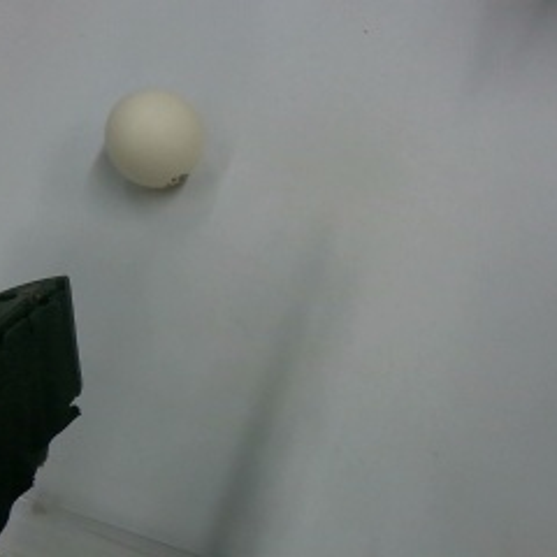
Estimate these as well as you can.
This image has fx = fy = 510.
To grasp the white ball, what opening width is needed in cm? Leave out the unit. 3.9
